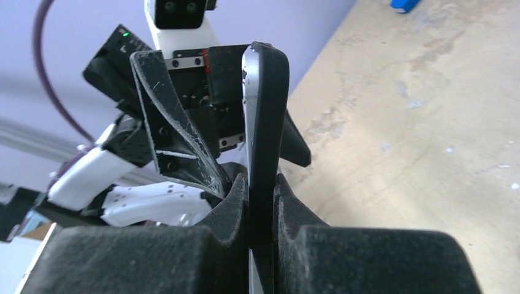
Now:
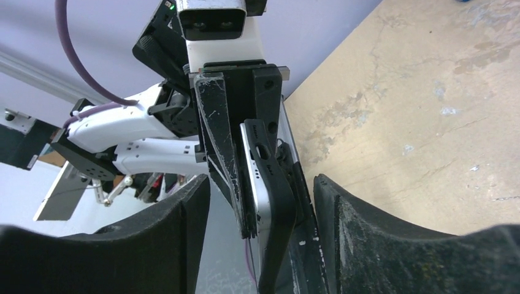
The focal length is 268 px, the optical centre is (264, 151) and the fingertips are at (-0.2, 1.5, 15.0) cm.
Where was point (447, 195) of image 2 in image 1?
[430, 181]
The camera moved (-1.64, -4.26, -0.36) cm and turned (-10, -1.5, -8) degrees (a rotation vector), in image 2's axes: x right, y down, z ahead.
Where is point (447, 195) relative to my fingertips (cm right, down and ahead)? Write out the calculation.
In image 1: (430, 181)
Lens distortion: small
Without the rotation = (430, 181) rotated by (10, 1.5, 8) degrees = (435, 158)
Shift in y = 158 − 195 = -37 px
Pixels from centre = 158 − 151 = 7 px
Depth = (focal length × move down − pixels from centre × move ahead) ÷ shift = (268 × (-4.26) − 7 × (-0.36)) ÷ (-37) = (-1141.68 − (-2.52)) ÷ (-37) = -1139.16 ÷ (-37) = 30.8 cm
Right of the camera ≈ 21.3 cm
Down from the camera ≈ 5.2 cm
From the fingertips = (right, down, depth) − fingertips = (21.3, 5.2, 30.8) − (-0.2, 1.5, 15.0) = (21.5, 3.7, 15.8) cm
Is that point where the fingertips would close? no
